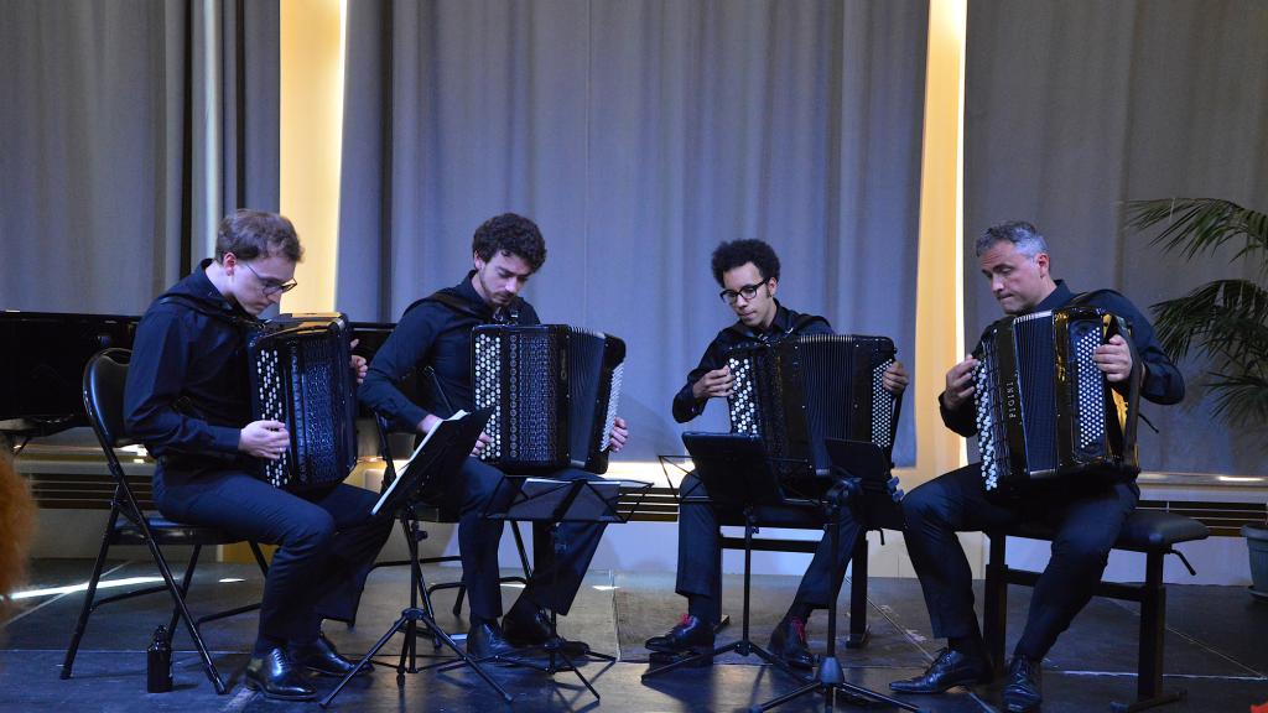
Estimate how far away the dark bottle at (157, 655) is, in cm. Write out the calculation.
Edge pixels: (161, 625), (161, 693)
Physical size ≈ 19.5 cm
Size in pixels = 693 - 625 = 68 px
Focal length ≈ 1160 px
Distance from the camera = focal length × physical size / size in pixels = 1160 × 19.5 / 68 = 332.6 cm
